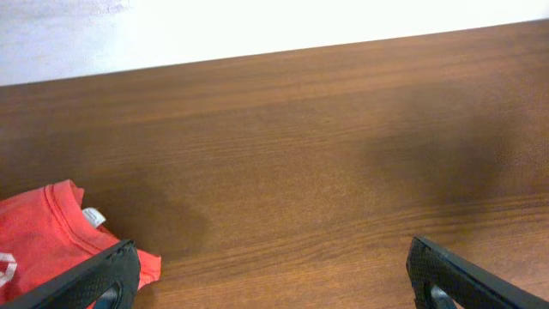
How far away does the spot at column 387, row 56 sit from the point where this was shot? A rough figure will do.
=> 56 cm.
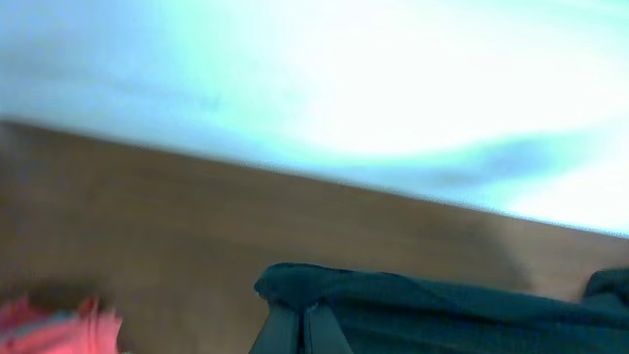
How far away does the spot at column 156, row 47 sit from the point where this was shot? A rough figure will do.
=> 45 cm.
